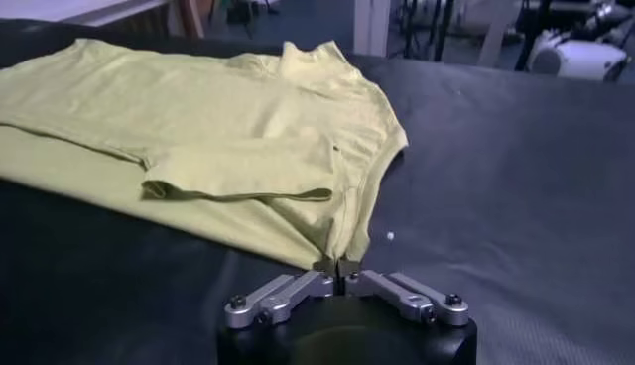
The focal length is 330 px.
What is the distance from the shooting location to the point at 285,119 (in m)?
0.375

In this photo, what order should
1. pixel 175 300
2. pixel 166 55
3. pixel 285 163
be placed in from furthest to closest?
1. pixel 166 55
2. pixel 285 163
3. pixel 175 300

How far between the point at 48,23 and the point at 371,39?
885mm

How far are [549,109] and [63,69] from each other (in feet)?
2.226

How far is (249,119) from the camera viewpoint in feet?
1.241

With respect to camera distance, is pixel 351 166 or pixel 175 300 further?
pixel 351 166

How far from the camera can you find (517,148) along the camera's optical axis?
0.338m

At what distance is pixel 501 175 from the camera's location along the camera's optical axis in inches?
12.10

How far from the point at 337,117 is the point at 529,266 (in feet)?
0.787

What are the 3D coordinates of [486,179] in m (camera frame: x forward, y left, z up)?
(0.304, -0.156, 0.009)

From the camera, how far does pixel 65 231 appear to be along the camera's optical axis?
26.2cm

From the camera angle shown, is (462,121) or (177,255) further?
(462,121)

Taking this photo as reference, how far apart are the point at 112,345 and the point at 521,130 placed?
16.54 inches

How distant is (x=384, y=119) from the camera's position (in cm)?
37.4

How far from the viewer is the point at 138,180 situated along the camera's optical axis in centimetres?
30.0

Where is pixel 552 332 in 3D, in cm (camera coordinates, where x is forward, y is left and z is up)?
(19.8, -14.2, -8.8)

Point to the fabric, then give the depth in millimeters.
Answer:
(198, 120), 380 millimeters

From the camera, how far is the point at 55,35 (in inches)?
24.08
